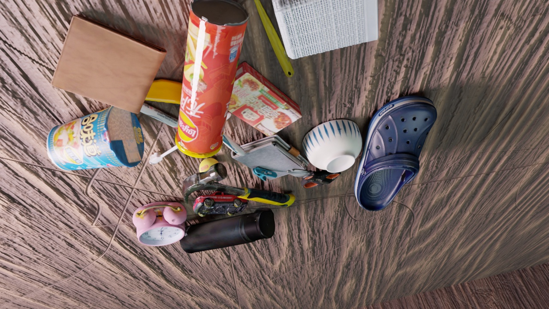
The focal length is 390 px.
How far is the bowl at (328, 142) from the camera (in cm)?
76.4
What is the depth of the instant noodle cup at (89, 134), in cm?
58.9
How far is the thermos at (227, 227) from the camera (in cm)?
91.4
